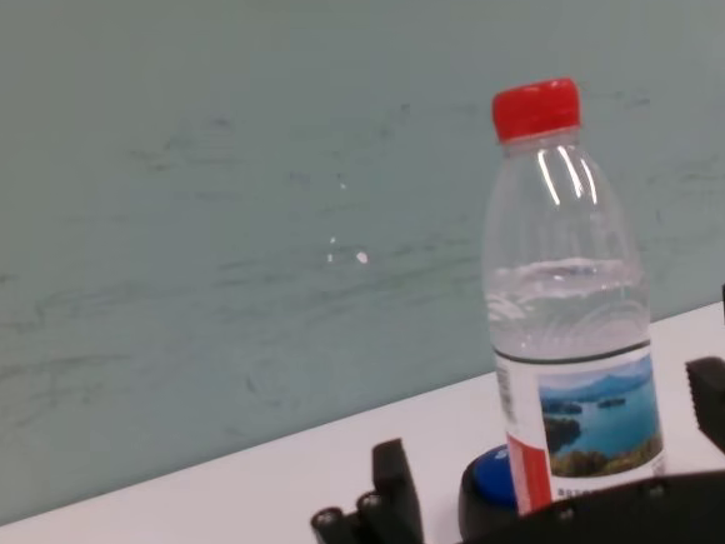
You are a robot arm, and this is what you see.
> The spot at pixel (668,41) is further than the spot at pixel (11,452) by how much? Measure in cm.
16.2 centimetres
> From where the camera sits, does the spot at pixel (684,439) lie nearer than the spot at pixel (610,99)?
yes
> Say how far the spot at pixel (668,41) is from the spot at pixel (216,509). Measure in cm.
54.6 centimetres
> How far is the spot at pixel (100,81) from where the picture was taken? Measure in cm.
50.6 centimetres
> How far apart are the spot at pixel (134,18) and the spot at pixel (11,452) in real space, point to point? Measure in cm.
30.1 centimetres
